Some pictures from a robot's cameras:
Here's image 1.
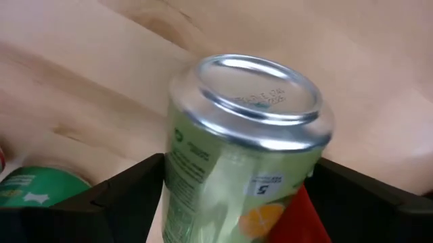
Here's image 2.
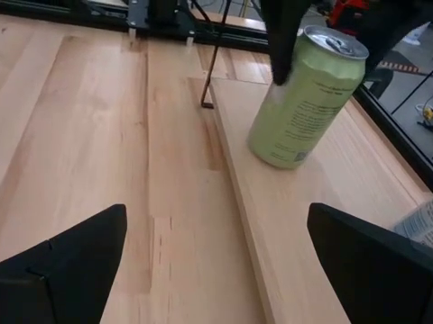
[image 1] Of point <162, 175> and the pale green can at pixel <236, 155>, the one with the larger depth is point <162, 175>.
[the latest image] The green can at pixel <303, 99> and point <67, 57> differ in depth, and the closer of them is the green can at pixel <303, 99>.
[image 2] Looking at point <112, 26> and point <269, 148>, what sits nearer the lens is point <269, 148>.
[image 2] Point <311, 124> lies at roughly 26 cm from the camera.
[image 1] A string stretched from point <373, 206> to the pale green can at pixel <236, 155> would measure 4 cm.
